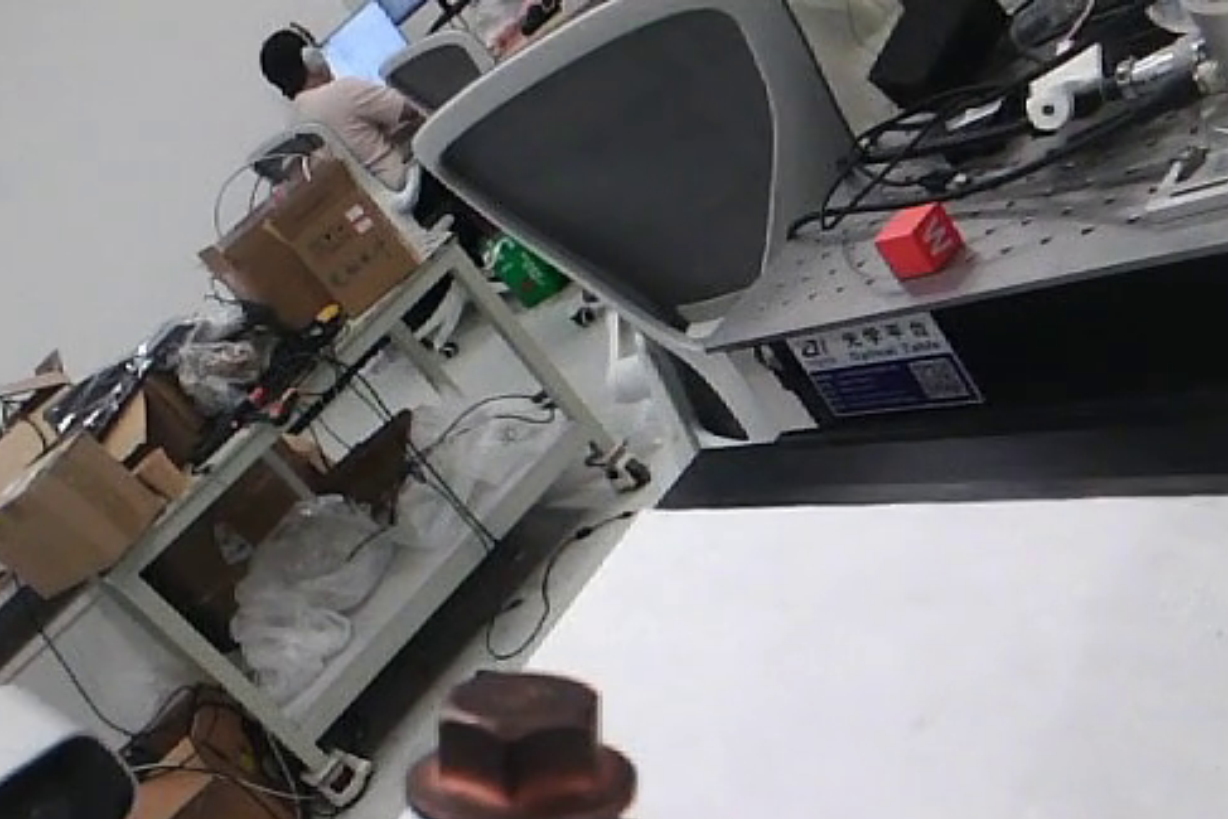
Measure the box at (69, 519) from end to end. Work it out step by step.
True size ≈ 19.7 cm
Edge pixels: (20, 475), (115, 561)
Size in pixels = sqrt((115 - 20)^2 + (561 - 475)^2) = 128 px
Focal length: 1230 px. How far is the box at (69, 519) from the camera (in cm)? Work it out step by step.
Distance from the camera = focal length * true size / size in pixels = 1230 * 19.7 / 128 = 189.3 cm
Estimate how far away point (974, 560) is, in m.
0.586
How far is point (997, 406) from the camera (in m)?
0.683
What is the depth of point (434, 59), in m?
2.789
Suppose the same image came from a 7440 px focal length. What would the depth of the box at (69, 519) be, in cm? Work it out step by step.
Distance from the camera = focal length * true size / size in pixels = 7440 * 19.7 / 128 = 1145.1 cm
